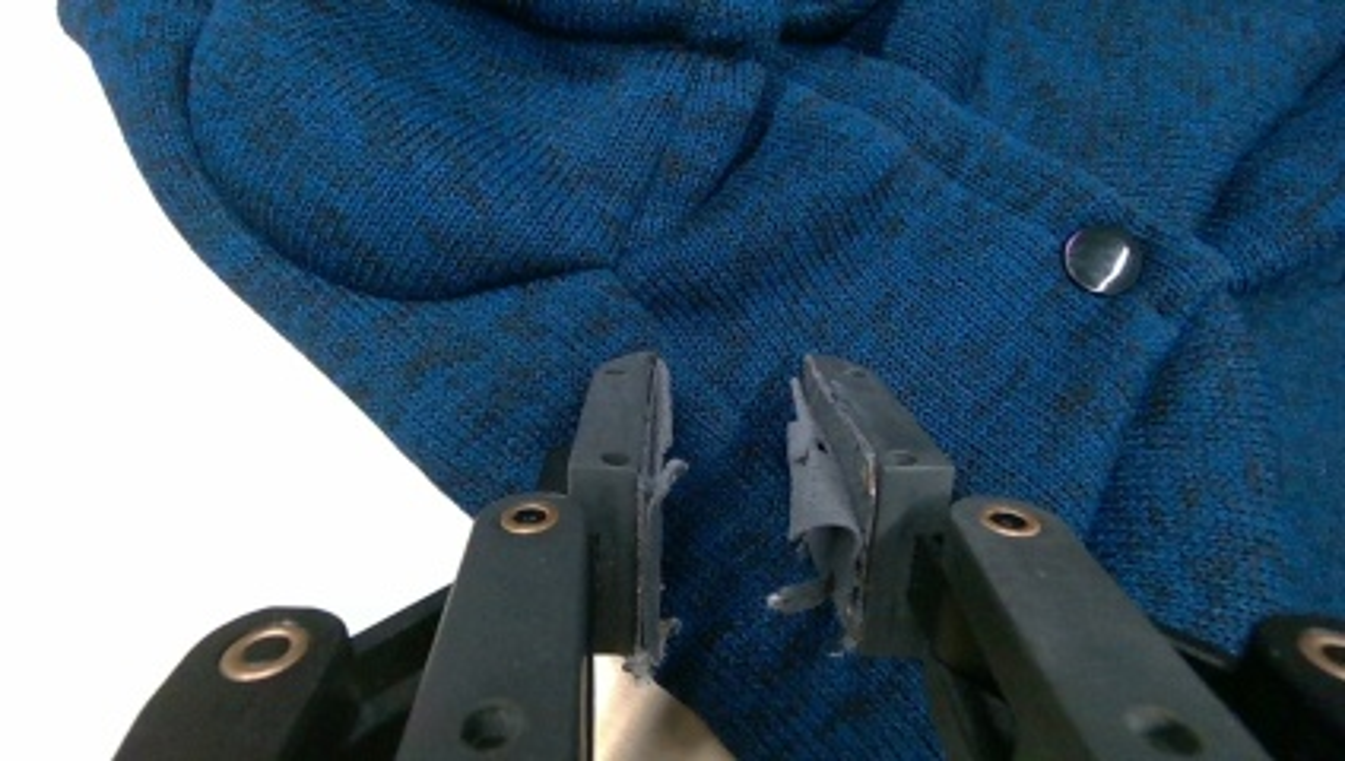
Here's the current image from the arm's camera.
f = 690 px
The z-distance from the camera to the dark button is 0.101 m.
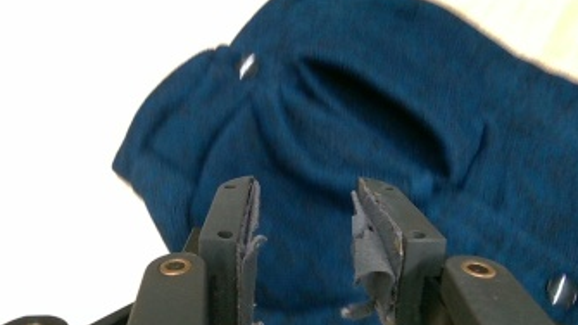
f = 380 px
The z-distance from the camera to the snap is 0.162 m.
